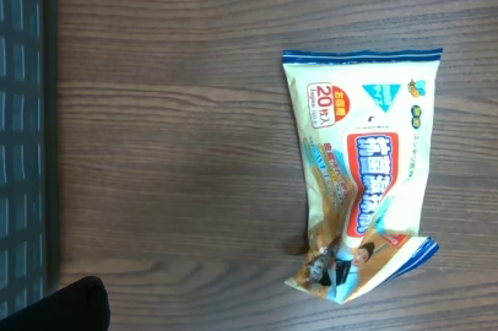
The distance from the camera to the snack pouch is 12.9 inches.
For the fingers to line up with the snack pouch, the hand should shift 1.7 inches right.
